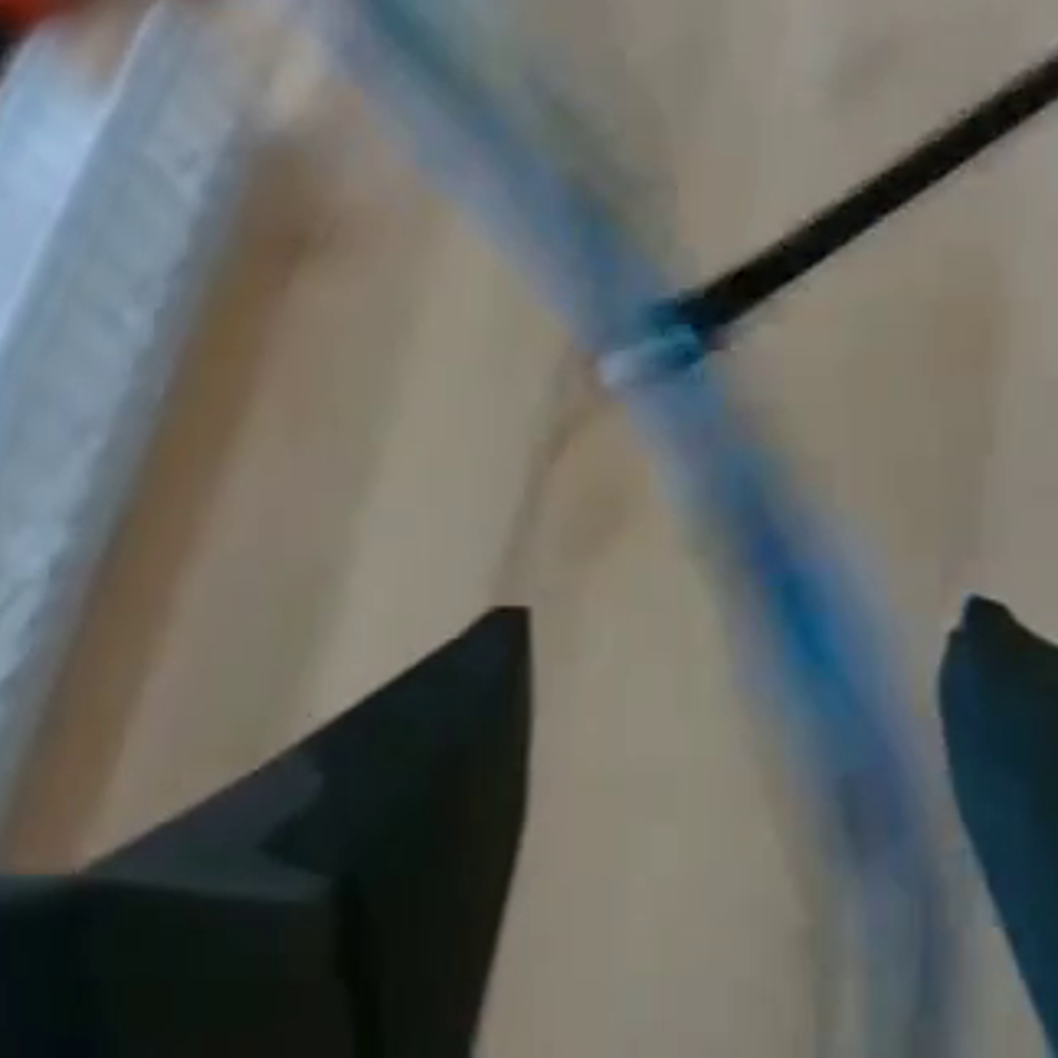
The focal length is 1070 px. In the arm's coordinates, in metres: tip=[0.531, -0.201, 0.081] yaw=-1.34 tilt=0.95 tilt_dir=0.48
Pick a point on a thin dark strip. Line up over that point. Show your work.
Thin dark strip: at (715, 306)
Going straight down, the gripper lands at: (857, 844)
Offset right in the picture ≈ -0.018 m
Offset up in the picture ≈ 0.117 m
Picture right, in the arm's axes = (cos(yaw), sin(yaw)) = (cos(-1.34), sin(-1.34)) = (0.229, -0.973)
Picture up, in the arm's axes = (-sin(yaw), cos(yaw)) = (0.973, 0.229)
Move = offset right × picture right + offset up × picture up = -0.018 × (0.229, -0.973) + 0.117 × (0.973, 0.229) = (0.110, 0.044) m
New position = tip + move = (0.531, -0.201) + (0.110, 0.044) = (0.641, -0.157) m
Length of the move = √(0.110² + 0.044²) = 0.118 m
Lined up before the move (within 0.02 m)? 0.118 ≥ 0.02, so no
